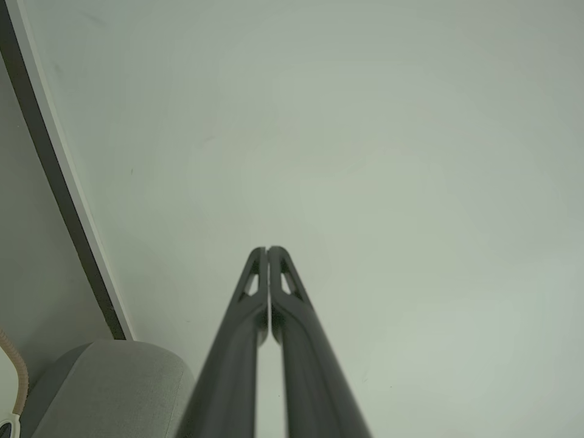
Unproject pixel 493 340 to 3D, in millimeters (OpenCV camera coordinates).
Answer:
(641, 388, 981)

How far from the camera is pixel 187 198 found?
2.203ft

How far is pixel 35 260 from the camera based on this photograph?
58.3 centimetres

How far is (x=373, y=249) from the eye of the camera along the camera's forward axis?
0.78 meters

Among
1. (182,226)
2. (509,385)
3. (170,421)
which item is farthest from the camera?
(509,385)

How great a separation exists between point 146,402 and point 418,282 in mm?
720

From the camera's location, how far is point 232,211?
27.37 inches

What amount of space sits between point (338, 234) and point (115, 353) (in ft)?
1.90

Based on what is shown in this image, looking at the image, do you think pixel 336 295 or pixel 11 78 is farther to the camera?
pixel 336 295

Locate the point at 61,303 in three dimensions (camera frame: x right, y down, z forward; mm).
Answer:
(-569, 208, 661)

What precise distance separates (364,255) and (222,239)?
1.196 ft

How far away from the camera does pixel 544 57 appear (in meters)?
0.57

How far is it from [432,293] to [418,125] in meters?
0.48

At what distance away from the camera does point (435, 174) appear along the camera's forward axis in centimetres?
67.9

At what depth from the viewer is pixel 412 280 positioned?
834 millimetres

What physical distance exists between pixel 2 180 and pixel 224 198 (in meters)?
0.43

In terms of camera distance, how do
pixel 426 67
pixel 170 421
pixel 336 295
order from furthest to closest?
1. pixel 336 295
2. pixel 426 67
3. pixel 170 421

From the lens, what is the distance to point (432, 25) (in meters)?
0.54

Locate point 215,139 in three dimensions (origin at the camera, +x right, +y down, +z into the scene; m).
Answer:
(-0.158, -0.166, 0.608)

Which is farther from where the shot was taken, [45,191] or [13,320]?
[45,191]

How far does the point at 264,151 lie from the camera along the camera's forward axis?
62.9 cm

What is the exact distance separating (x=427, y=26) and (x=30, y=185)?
828 mm
